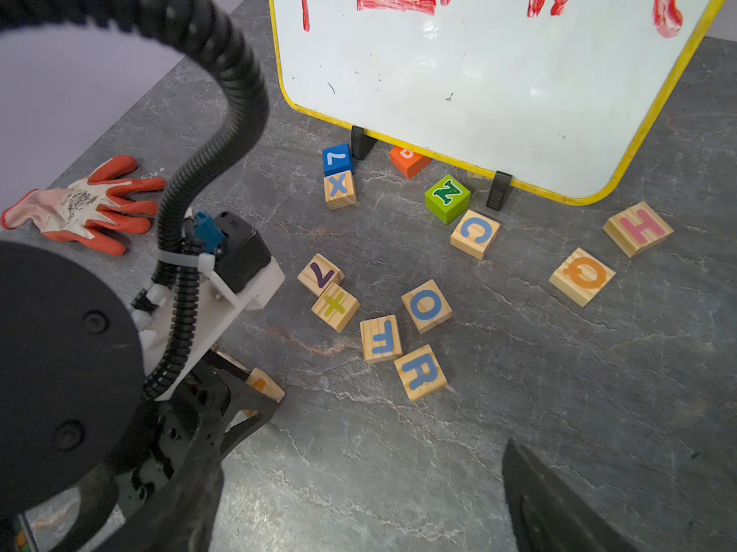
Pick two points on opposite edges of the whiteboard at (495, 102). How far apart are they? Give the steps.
Actual size ≈ 33.1 cm
Endpoints: (288, 102), (663, 102)
Size in pixels = 663 - 288 = 375 px
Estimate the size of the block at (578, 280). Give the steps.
Actual size ≈ 3.2 cm
Endpoints: (567, 295), (595, 259)
Size in pixels = √((595 - 567)² + (295 - 259)²) = 46 px
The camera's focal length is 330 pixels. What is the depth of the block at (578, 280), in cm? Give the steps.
Distance = focal length × actual size / size in pixels = 330 × 3.2 / 46 = 23.0 cm
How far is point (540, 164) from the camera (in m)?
0.25
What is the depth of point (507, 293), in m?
0.26
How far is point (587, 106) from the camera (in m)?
0.22
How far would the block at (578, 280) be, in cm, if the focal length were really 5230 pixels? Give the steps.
Distance = focal length × actual size / size in pixels = 5230 × 3.2 / 46 = 363.8 cm
